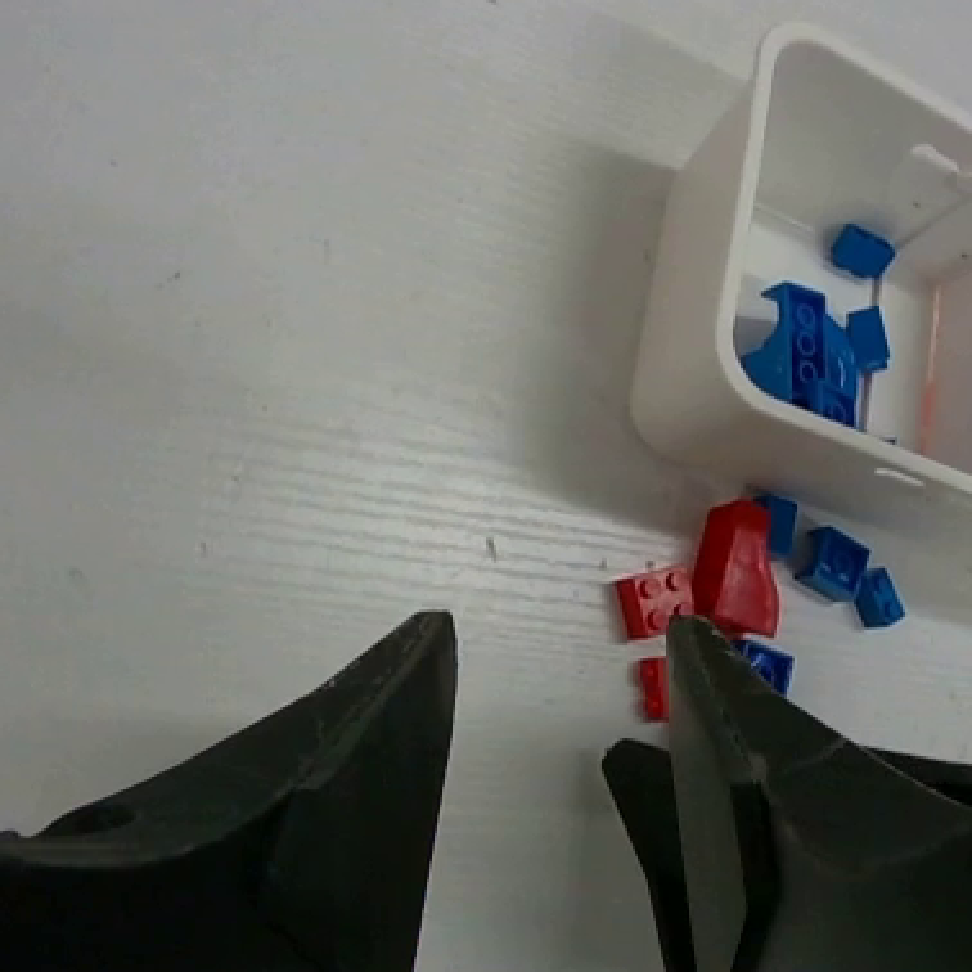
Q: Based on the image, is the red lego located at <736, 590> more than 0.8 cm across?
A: yes
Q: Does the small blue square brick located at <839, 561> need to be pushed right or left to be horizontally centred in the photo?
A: left
